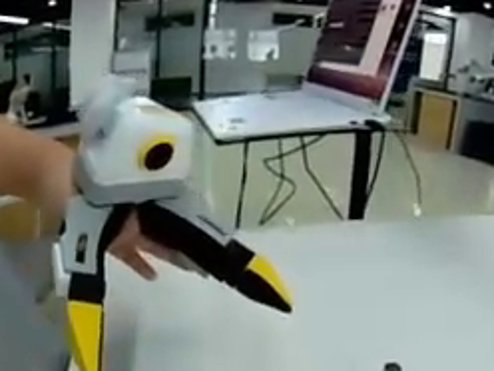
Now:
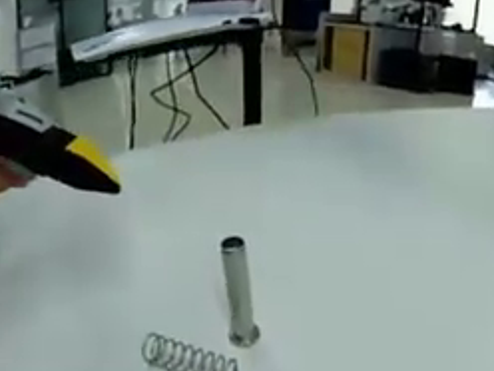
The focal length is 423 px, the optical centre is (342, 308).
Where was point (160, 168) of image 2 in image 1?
[288, 254]
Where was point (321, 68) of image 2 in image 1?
[408, 132]
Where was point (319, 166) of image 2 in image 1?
[428, 275]
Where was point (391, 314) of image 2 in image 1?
out of view
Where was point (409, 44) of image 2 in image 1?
out of view
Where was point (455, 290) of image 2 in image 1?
out of view
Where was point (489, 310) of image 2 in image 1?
out of view
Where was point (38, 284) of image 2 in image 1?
[193, 352]
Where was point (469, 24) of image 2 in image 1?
out of view
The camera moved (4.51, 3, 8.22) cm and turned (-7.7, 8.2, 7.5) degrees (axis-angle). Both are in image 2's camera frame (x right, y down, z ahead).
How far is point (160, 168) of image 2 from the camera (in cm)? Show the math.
Match in image 1: (288, 254)
Lens distortion: too large to triangulate
Depth by eye: about 41.2 cm
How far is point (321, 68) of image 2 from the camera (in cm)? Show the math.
Match in image 1: (408, 132)
Lens distortion: too large to triangulate
Depth by eye: about 456.8 cm
